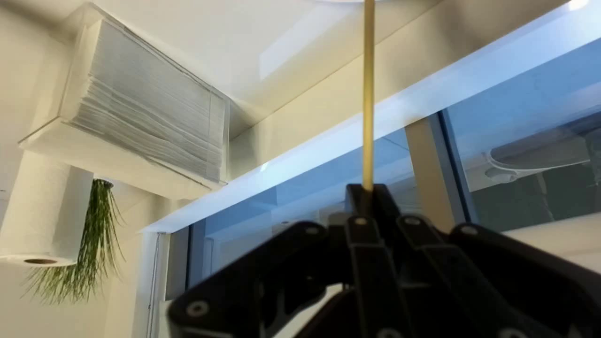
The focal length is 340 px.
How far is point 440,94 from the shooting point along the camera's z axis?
0.510 m

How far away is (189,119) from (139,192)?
62.1 cm

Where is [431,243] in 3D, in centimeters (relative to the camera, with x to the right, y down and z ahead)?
(4.1, 2.3, 10.9)

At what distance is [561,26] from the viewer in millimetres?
401

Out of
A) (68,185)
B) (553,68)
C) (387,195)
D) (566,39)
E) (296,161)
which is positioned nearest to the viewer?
(387,195)

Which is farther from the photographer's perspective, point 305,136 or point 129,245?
point 129,245

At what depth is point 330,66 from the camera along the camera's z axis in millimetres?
588

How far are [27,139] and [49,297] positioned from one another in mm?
442

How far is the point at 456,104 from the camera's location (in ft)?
1.965

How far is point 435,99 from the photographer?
1.712 ft

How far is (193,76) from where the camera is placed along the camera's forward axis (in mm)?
585

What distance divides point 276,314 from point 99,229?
2.531 ft

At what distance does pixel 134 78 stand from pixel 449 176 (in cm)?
49.4

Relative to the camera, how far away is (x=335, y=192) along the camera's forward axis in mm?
901

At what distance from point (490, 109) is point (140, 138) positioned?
1.849 ft

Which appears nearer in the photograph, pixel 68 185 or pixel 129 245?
pixel 68 185

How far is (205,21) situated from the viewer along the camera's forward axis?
48.4 cm

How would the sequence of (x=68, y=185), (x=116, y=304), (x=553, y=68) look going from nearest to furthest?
1. (x=553, y=68)
2. (x=68, y=185)
3. (x=116, y=304)

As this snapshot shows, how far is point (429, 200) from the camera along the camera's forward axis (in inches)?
21.19

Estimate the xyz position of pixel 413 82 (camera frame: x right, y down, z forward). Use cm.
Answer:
(15.6, -12.4, 48.5)

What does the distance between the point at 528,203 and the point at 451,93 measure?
2.503 feet

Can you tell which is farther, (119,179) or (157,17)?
(119,179)

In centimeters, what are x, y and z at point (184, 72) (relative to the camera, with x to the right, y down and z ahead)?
(-19.6, -16.1, 57.0)
